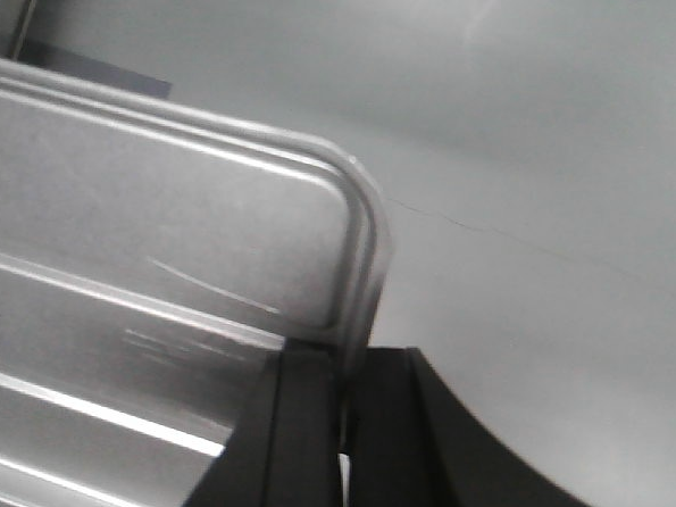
Query: Based on this photo, what's the distance between the point at x=151, y=292 and the point at x=403, y=425, in centimetres? Number only.
Result: 6.7
Query: If I'm looking through this camera, how far away is the point at x=151, y=292, in centimetres? Number only.
Result: 12.8
Query: please estimate depth for the point at x=386, y=258
(in centimetres) Number only.
Result: 11.3
Query: Say the depth of the point at x=222, y=437. (in centimetres) Number only.
Result: 14.3
